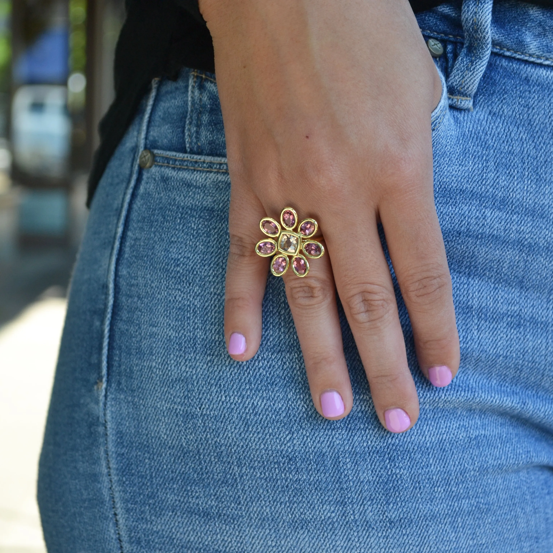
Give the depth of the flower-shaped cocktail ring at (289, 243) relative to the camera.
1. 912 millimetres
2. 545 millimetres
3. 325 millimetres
3. 325 millimetres
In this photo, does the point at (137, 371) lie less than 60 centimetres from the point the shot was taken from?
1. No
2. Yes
2. Yes
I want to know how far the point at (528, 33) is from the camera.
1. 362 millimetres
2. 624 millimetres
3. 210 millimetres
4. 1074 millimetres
1. 362 millimetres
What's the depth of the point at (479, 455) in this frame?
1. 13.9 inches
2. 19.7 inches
1. 13.9 inches
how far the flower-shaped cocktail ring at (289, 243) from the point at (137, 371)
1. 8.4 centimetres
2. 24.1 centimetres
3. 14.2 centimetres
1. 8.4 centimetres
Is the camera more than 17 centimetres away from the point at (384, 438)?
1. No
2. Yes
2. Yes
